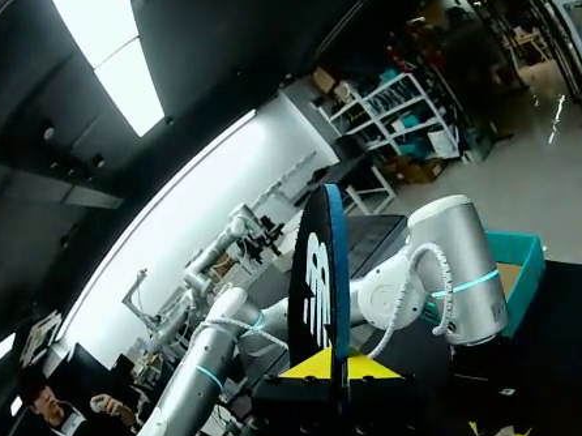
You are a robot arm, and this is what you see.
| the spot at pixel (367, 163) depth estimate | 12 ft |
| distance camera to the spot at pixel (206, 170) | 15 ft |
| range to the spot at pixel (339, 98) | 15 ft |
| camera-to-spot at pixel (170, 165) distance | 14 ft |
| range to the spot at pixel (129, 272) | 14 ft |
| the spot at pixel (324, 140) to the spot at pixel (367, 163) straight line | 5 ft |
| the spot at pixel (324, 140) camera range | 16 ft |
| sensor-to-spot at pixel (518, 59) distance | 12 ft |
